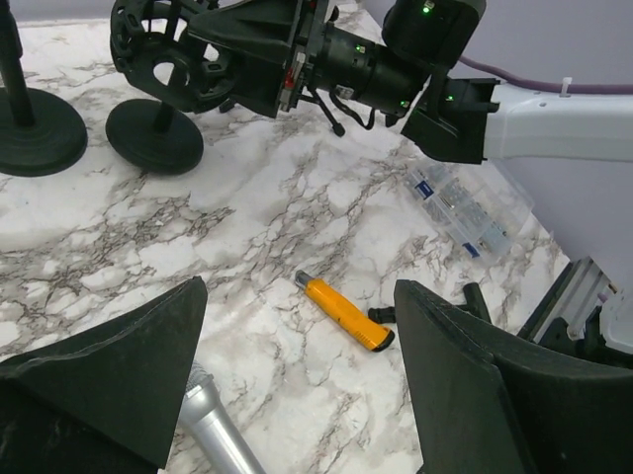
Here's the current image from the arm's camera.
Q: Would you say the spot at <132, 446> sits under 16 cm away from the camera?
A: Yep.
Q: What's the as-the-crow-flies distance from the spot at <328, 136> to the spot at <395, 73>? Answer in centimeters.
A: Approx. 26.7 cm.
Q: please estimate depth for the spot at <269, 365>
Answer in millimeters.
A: Approx. 420 mm.
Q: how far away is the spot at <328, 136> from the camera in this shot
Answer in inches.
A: Approx. 24.4 in.
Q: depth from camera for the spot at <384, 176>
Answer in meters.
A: Approx. 0.633 m.
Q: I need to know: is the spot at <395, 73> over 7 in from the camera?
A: Yep.
